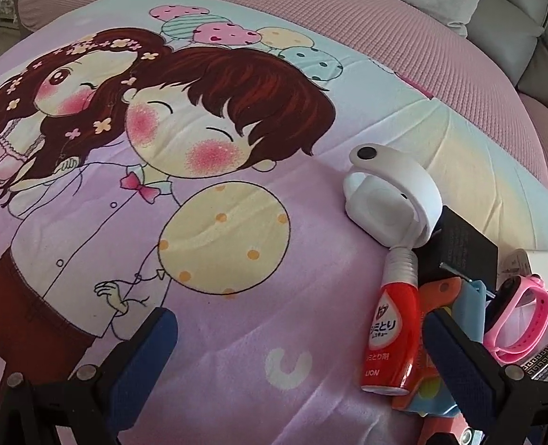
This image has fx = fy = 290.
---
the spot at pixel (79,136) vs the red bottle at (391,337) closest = the red bottle at (391,337)
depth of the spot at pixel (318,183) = 16.5 centimetres
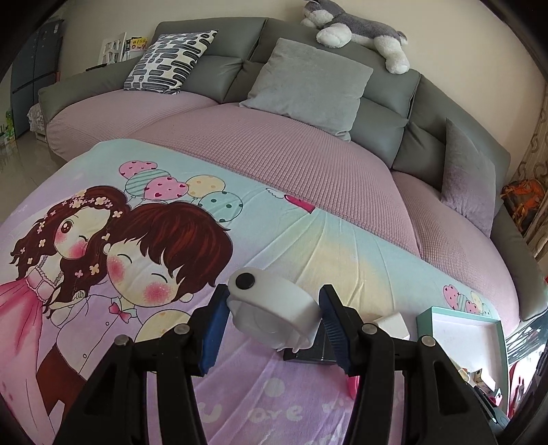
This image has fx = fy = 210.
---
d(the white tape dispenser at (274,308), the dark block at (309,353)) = 9.2 centimetres
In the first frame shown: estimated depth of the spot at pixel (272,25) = 26.2 centimetres
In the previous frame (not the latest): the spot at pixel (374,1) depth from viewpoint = 41.5 centimetres
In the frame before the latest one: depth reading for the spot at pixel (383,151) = 13.2 centimetres
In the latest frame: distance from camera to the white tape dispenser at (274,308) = 9.2 centimetres
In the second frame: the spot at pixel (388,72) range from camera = 59.8 centimetres
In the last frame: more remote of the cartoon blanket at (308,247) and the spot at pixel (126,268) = the cartoon blanket at (308,247)
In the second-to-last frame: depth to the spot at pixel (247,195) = 15.5 centimetres
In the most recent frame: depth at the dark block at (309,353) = 15.2 centimetres
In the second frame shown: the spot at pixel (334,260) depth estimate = 25.8 centimetres
